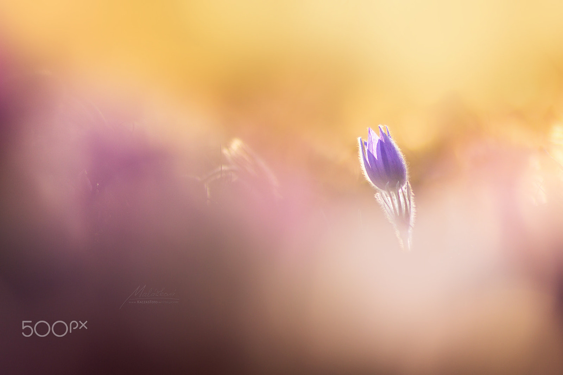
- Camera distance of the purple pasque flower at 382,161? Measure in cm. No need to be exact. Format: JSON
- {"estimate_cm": 22}
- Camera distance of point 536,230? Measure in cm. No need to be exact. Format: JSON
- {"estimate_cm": 24}
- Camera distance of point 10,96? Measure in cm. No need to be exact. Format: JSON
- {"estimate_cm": 24}
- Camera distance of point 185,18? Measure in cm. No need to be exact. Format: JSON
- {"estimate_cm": 25}
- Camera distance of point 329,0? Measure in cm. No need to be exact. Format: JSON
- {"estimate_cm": 25}
